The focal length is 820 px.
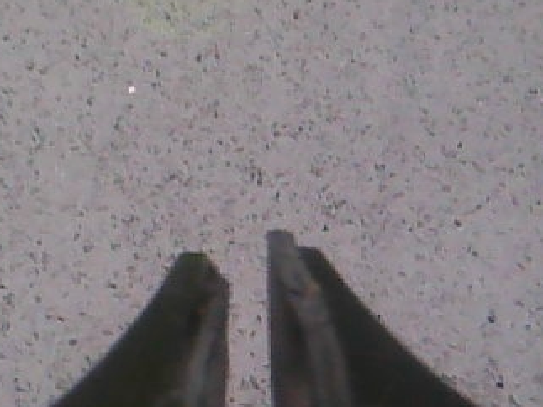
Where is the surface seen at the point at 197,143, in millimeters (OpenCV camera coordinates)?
(-25, -20, 282)

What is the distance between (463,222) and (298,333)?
170 mm

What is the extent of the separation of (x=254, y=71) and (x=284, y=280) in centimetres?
20.1

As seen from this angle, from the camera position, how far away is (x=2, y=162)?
0.281 m

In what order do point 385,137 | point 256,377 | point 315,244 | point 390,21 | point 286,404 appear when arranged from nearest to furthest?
point 286,404 < point 256,377 < point 315,244 < point 385,137 < point 390,21

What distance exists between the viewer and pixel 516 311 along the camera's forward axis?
0.795 ft

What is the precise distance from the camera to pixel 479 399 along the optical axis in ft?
0.748

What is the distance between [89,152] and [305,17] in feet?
0.329

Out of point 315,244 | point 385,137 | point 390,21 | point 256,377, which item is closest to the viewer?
point 256,377

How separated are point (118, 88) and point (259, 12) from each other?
0.065m

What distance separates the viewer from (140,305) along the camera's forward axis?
24.7cm

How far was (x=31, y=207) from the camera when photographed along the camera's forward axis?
0.269 metres

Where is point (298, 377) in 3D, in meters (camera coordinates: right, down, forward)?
(0.003, 0.020, 0.099)

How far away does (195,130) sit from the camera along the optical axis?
0.285m

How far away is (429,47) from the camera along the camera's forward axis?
305 millimetres

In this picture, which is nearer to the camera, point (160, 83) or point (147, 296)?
point (147, 296)

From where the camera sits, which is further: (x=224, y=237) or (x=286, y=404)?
(x=224, y=237)

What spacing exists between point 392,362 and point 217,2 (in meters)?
0.258

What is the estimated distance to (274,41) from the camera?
31.1 centimetres

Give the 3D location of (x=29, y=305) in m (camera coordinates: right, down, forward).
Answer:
(-0.072, 0.030, 0.248)

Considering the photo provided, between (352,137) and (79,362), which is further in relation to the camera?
(352,137)

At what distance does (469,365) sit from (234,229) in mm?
79

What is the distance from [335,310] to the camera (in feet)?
0.327
